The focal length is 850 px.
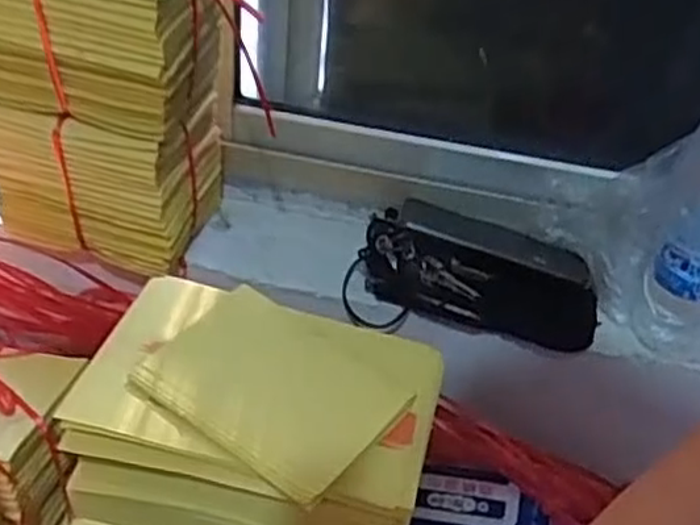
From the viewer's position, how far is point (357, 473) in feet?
1.777

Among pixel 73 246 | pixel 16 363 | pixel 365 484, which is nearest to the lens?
pixel 365 484

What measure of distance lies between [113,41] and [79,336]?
271 millimetres

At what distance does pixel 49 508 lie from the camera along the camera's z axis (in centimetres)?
63.2

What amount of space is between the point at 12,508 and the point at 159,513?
0.349ft

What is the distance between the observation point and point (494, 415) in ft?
2.431

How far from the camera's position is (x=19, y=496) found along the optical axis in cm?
59.8

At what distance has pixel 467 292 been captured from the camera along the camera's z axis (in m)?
0.706

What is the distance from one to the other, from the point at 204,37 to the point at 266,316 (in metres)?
0.235

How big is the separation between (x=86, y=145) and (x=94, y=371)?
19.9 centimetres

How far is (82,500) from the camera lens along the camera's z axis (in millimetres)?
613

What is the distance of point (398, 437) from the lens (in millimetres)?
575

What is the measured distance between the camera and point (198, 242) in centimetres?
77.4

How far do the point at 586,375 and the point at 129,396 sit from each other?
14.63 inches

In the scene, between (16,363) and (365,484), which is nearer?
(365,484)

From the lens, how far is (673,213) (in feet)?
2.222

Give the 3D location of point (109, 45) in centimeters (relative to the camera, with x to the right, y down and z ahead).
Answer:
(-17.3, -15.6, 61.9)

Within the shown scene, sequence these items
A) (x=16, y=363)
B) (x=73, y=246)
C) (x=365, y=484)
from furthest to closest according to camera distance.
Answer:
(x=73, y=246), (x=16, y=363), (x=365, y=484)

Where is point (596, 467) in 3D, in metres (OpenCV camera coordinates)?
(0.217, 0.181, 0.750)

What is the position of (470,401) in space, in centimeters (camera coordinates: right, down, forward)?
(10.4, 12.2, 74.1)

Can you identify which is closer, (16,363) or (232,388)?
(232,388)

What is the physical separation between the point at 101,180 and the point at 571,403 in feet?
1.429

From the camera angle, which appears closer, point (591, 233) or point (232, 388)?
point (232, 388)
